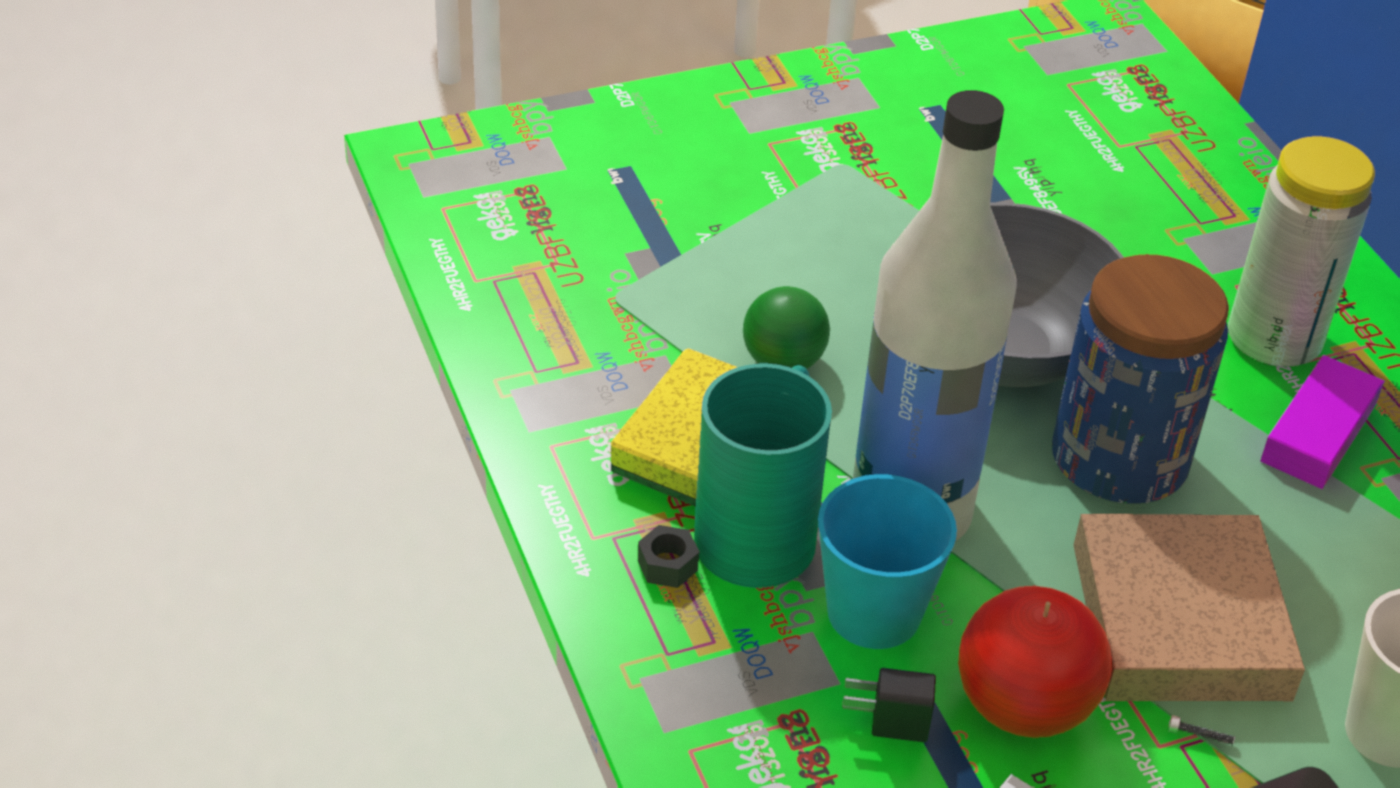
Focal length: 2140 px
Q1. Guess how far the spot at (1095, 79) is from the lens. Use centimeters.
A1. 165 cm

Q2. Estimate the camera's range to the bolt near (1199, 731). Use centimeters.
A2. 119 cm

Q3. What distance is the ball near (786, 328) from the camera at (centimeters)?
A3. 136 cm

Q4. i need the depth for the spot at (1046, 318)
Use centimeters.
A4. 144 cm

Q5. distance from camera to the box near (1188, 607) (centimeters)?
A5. 123 cm

